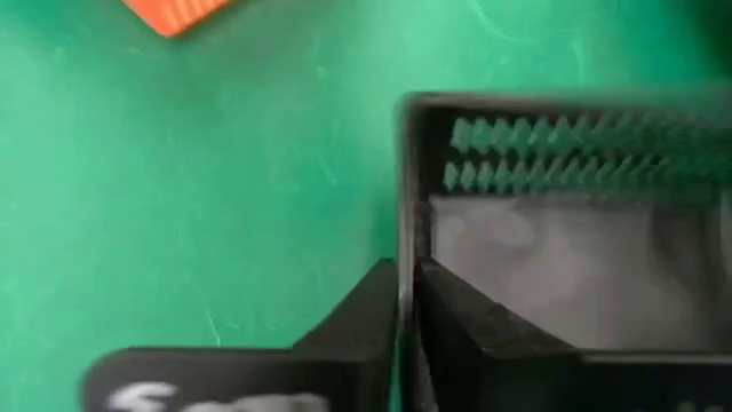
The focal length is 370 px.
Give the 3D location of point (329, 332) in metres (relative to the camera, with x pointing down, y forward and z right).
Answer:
(0.021, 0.062, -0.006)

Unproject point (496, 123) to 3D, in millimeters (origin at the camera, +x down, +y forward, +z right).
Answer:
(-26, 113, 40)

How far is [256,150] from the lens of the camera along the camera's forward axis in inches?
6.43

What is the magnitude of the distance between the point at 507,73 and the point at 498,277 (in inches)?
4.08

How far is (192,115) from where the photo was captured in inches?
6.63

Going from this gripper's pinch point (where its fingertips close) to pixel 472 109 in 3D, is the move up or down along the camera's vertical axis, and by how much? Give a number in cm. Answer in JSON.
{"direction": "up", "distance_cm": 4.8}

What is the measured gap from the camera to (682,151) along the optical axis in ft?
0.421

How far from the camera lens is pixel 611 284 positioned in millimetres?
143

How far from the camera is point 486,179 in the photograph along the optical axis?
0.139 meters

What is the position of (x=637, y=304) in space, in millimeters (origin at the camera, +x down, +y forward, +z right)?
(37, 141, 104)

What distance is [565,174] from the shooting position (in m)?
0.138

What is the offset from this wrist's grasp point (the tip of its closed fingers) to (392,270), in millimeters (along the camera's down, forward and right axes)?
(-3, -15, -4)

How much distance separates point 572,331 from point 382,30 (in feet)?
0.532

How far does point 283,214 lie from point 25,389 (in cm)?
10.7

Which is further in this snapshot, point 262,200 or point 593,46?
point 593,46

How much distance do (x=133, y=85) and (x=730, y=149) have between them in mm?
244

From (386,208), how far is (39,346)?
0.138 metres

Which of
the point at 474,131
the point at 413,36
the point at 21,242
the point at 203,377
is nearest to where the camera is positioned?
the point at 203,377

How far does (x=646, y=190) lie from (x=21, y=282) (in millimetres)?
249

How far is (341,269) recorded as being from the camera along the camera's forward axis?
0.147m

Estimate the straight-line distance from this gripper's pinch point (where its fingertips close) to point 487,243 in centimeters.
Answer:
5.2

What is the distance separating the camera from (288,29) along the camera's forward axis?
0.188 m

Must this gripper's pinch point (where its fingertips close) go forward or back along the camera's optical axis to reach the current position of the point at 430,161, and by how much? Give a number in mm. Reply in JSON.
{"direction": "forward", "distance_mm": 20}

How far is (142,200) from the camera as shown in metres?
0.153

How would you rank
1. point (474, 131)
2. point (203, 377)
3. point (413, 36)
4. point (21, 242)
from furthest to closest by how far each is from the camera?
point (413, 36), point (21, 242), point (474, 131), point (203, 377)

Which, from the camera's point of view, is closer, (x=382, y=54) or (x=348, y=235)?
(x=348, y=235)

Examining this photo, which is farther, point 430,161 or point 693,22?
point 693,22
